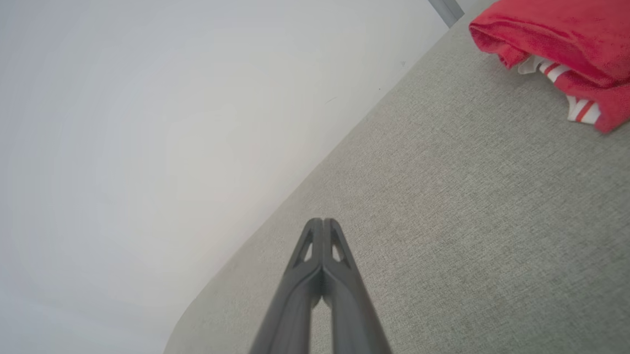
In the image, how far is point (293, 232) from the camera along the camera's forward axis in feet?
1.208

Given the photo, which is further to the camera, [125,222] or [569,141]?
[125,222]

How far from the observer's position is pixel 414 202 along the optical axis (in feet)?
0.727

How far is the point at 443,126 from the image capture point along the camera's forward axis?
245mm

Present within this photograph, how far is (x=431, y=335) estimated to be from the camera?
0.522 ft

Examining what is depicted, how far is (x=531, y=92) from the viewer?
0.195 meters

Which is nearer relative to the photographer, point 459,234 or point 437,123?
point 459,234

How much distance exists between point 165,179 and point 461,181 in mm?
616

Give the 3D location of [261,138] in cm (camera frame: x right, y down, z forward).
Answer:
(-11.7, -8.4, 59.8)

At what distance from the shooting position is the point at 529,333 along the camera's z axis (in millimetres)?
124

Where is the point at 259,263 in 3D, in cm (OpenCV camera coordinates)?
(-8.4, 13.2, 41.3)

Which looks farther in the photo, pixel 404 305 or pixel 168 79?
pixel 168 79

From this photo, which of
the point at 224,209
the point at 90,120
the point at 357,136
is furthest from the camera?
the point at 224,209

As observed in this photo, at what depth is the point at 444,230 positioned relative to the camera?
0.187 m

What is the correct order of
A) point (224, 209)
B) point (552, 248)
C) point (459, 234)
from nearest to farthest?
point (552, 248) < point (459, 234) < point (224, 209)

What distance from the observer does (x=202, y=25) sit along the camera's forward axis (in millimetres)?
490

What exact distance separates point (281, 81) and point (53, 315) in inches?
35.83

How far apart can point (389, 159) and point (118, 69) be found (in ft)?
1.672

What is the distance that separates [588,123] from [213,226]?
70.0 cm

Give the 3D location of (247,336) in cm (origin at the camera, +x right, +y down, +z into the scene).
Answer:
(-8.1, 19.1, 32.3)

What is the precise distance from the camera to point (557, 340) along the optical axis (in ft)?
0.375

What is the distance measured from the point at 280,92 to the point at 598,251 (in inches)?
20.68

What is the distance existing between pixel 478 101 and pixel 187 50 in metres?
0.497
